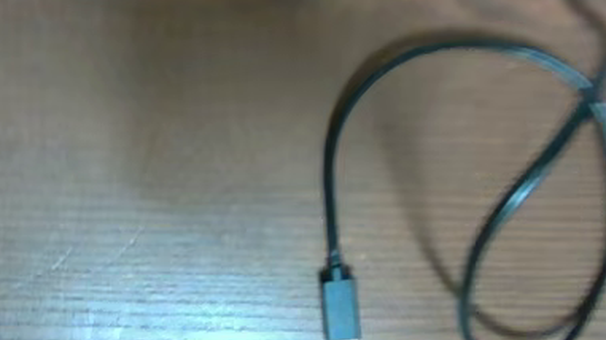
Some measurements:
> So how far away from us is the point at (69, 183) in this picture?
19.5 centimeters
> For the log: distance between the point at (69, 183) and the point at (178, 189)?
4.2 centimeters
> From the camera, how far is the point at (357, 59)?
22.0 centimeters
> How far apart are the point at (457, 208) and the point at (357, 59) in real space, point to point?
7.9 centimeters
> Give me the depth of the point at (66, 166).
19.5 centimeters
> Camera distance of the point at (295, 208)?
21.6 centimeters
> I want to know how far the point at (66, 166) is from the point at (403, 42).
14.6 centimeters
